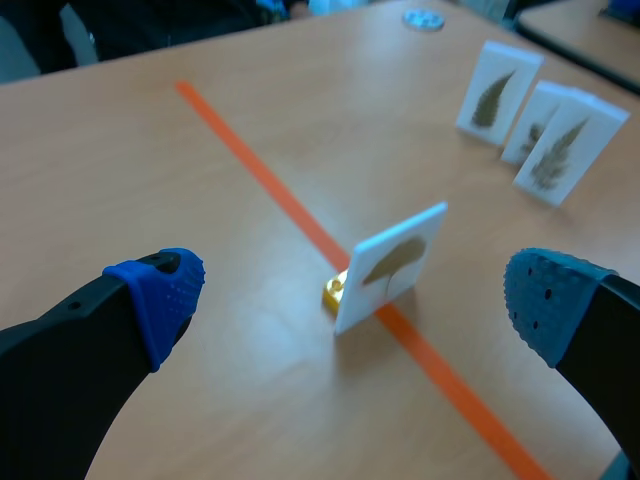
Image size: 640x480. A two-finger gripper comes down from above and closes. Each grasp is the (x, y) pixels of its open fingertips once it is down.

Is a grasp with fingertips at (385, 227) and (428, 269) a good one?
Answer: Yes

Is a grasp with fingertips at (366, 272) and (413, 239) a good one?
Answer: No

